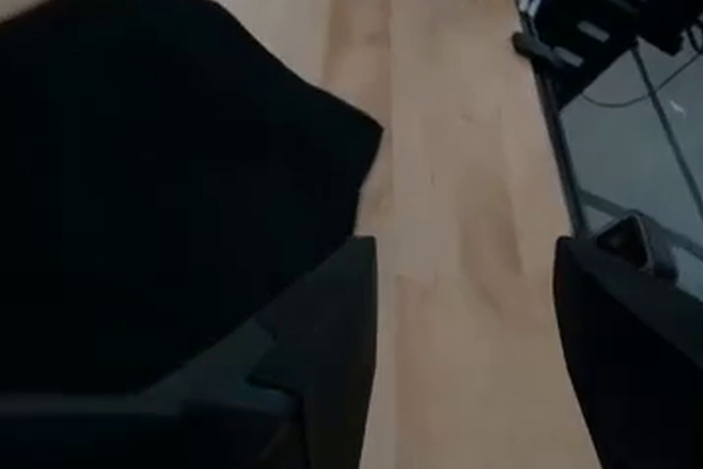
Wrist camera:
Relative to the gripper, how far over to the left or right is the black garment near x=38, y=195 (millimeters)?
Just about 163 millimeters left.
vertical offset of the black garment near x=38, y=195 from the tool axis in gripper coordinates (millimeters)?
Go 46 millimeters down.
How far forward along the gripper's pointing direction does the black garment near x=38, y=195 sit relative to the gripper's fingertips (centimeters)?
13.9 centimeters or so.
